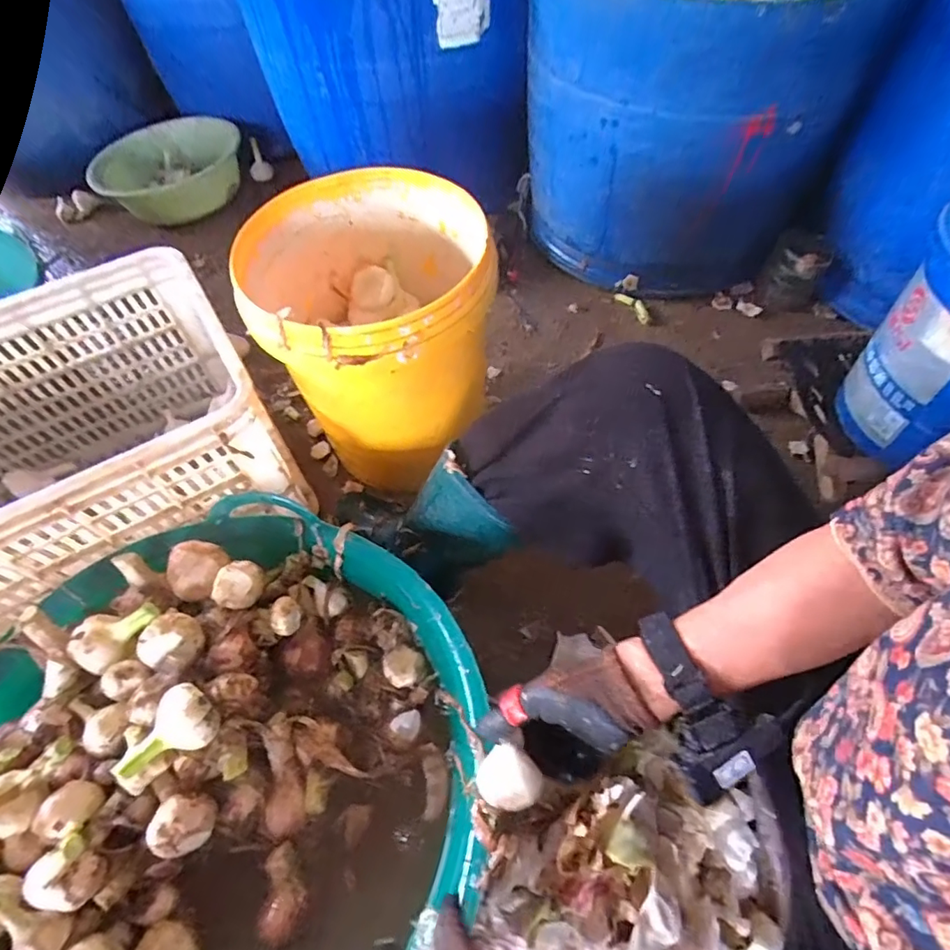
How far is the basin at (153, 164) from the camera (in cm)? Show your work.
Endpoints: (87, 184), (240, 133)
Physical size ≈ 37.8 cm
Size in the image = sqrt((240 - 87)^2 + (184 - 133)^2) = 161 px
Focal length ≈ 520 px
Distance from the camera = focal length * physical size / size in the image = 520 * 37.8 / 161 = 122.1 cm
